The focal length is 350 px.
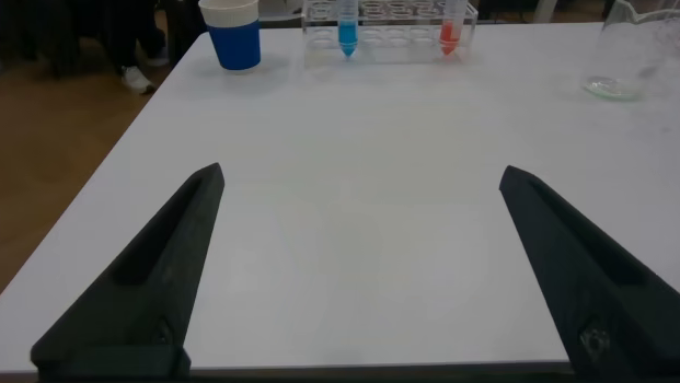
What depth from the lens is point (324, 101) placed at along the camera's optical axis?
443 millimetres

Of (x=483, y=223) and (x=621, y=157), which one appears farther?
(x=621, y=157)

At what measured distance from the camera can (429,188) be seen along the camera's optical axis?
12.89 inches

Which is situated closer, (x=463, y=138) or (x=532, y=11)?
(x=463, y=138)

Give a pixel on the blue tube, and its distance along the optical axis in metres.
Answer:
[348,25], 0.483 metres

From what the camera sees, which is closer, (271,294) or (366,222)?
(271,294)

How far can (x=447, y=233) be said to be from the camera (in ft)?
0.947

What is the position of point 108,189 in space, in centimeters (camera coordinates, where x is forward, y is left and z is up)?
(32.8, 21.8, 0.2)

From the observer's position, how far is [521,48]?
55.8 centimetres

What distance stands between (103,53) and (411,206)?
282.6 cm

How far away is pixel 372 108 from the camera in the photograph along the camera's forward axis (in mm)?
429

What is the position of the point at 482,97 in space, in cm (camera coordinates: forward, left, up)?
(44.7, -18.0, 11.8)

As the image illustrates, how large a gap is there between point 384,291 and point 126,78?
220.9 cm

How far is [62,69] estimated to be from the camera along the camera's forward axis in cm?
205.6

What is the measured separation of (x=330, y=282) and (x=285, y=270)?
0.116 ft

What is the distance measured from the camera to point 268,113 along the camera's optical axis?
0.422 m

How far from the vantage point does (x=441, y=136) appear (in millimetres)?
388

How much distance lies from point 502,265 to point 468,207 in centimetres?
6.1
